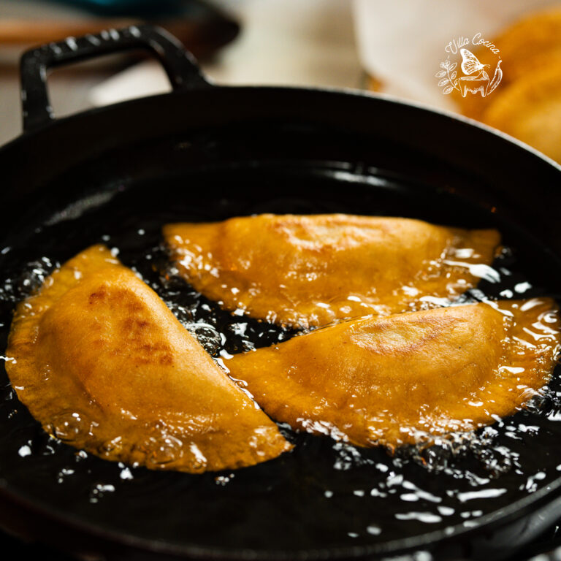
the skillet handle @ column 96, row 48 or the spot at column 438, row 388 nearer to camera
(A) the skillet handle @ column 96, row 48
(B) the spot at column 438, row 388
B
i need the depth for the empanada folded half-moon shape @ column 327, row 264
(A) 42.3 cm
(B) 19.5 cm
A
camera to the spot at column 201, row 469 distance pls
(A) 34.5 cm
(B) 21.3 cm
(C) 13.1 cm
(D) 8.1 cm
A
